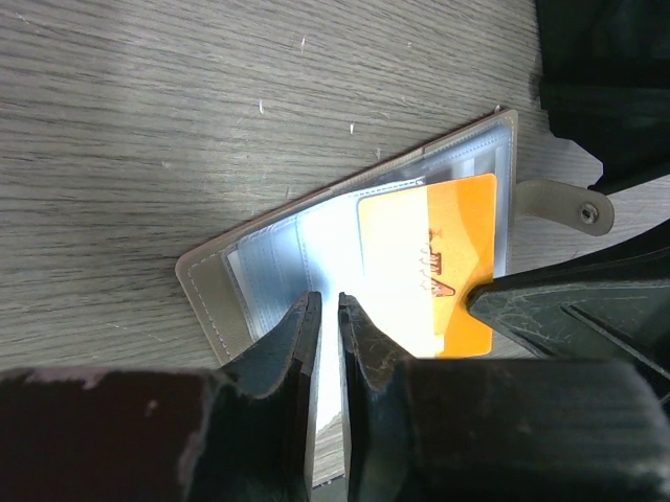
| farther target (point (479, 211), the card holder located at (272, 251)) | Point (479, 211) |
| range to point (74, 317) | 11 centimetres |
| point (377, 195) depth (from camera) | 15 centimetres |
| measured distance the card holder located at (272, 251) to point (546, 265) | 20 centimetres |
